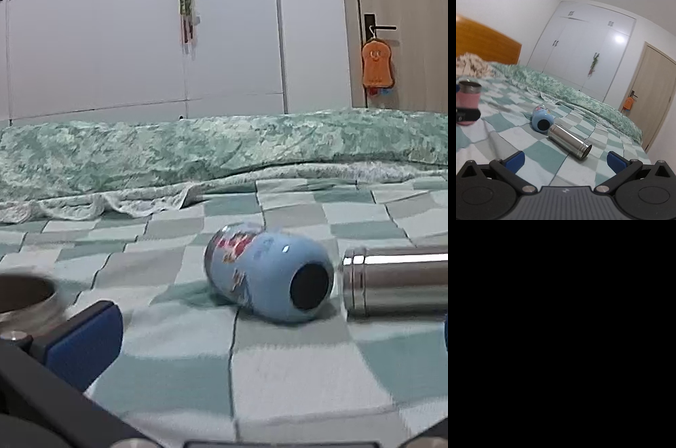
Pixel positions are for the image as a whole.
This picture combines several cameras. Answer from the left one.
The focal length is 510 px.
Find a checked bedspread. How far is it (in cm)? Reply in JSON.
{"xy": [322, 378], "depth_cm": 33.4}
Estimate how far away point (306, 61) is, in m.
2.233
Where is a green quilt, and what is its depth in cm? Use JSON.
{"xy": [179, 148], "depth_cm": 110.7}
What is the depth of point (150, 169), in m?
1.069
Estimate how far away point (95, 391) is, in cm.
32.3
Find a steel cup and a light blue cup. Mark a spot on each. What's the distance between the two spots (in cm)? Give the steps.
Steel cup: at (427, 278), depth ≈ 42.6 cm
Light blue cup: at (271, 280), depth ≈ 43.0 cm
Offset across the image ≈ 13.6 cm
Depth offset = 43.0 − 42.6 = 0.4 cm
Distance = √(offset across the image² + depth offset²) = √(13.6² + 0.4²) = 13.6 cm
